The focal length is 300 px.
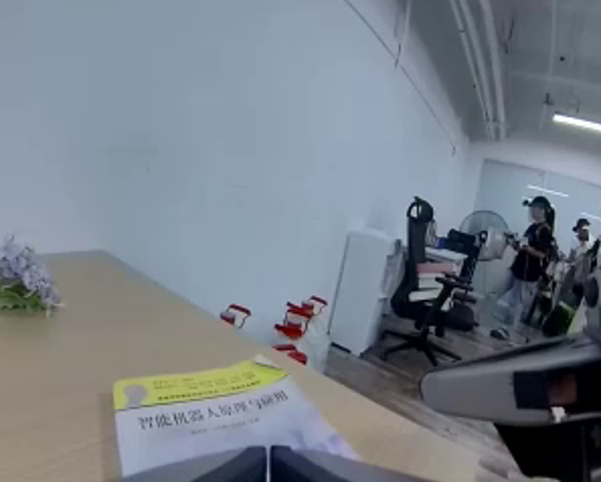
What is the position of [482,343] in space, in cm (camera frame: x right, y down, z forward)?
(181.5, 93.6, 269.5)

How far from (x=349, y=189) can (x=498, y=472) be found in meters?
1.778

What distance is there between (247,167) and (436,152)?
110.73 inches

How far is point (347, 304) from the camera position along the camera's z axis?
2.116 metres

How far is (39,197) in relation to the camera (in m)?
0.652

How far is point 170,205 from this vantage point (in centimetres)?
100.3

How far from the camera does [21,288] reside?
1.156ft

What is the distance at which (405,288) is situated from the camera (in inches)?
81.72

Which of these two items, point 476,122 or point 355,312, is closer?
point 355,312

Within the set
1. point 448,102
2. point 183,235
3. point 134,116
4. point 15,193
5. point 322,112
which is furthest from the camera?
point 448,102

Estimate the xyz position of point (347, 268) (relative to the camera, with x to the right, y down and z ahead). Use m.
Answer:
(0.323, 0.184, 2.107)

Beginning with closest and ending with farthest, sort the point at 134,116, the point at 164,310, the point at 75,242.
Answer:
the point at 164,310, the point at 75,242, the point at 134,116

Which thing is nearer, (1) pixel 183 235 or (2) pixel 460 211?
(1) pixel 183 235

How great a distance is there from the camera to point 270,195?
1407 mm

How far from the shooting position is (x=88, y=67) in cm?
69.7

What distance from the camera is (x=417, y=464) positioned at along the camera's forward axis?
0.240 metres

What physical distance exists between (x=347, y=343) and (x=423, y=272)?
0.735 meters

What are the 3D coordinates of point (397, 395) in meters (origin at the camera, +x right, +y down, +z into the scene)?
(0.592, 0.886, 1.614)

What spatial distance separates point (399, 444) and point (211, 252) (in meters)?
1.039

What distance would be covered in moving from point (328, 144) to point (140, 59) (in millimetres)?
1093

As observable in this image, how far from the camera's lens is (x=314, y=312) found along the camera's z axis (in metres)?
1.375

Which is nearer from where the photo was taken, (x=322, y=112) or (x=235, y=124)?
(x=235, y=124)

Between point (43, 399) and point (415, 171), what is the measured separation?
3.128 metres
